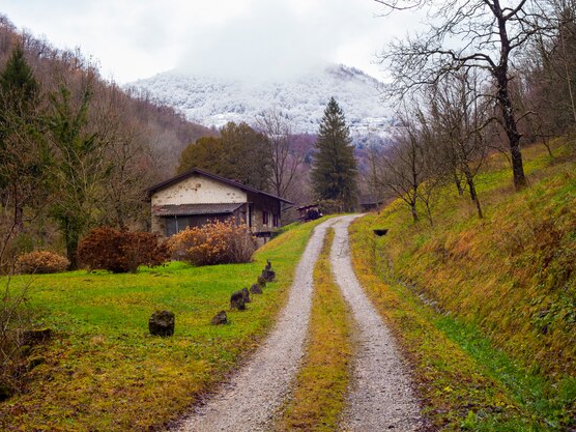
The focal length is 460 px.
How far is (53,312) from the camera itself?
1272 cm

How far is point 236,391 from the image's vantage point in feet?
27.6

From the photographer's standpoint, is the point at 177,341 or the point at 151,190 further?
the point at 151,190

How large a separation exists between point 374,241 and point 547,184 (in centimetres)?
1971

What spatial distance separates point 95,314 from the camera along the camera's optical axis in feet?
41.8

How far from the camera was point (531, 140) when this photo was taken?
123 feet

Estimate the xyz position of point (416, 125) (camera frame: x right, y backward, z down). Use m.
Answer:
(10.35, -36.83, -7.23)

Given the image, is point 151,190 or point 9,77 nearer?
point 9,77

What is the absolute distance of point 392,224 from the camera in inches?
1570

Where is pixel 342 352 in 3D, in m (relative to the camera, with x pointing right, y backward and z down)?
(1.28, -10.78, 3.20)

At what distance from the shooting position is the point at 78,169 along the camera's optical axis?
28.4 metres

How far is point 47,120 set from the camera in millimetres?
27589

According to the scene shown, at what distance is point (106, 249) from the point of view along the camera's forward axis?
76.6 ft

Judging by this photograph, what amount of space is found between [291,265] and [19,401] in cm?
2109

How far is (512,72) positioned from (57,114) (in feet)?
113

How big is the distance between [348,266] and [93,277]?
44.3ft

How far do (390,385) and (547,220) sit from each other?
722 centimetres

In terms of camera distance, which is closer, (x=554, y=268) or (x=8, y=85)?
(x=554, y=268)

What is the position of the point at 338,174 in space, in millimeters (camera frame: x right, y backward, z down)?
(7250, -66282, -5971)

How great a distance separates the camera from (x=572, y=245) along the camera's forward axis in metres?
10.3

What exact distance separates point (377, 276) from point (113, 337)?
15.4 meters

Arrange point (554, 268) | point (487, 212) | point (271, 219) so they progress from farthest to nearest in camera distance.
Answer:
point (271, 219) → point (487, 212) → point (554, 268)

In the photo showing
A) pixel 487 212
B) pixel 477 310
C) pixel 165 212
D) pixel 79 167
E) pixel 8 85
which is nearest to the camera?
pixel 477 310
